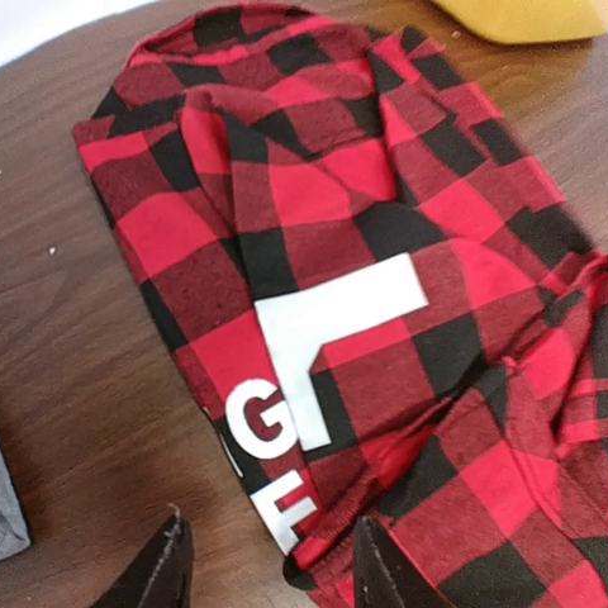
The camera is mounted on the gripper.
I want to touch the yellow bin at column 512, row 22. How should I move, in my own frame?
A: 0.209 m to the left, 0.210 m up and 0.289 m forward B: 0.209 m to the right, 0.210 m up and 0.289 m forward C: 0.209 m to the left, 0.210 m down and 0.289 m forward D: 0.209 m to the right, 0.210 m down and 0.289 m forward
B
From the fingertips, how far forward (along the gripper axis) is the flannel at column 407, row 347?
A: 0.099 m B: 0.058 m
A
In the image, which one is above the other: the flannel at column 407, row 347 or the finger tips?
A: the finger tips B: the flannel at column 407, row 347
B
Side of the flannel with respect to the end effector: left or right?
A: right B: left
A
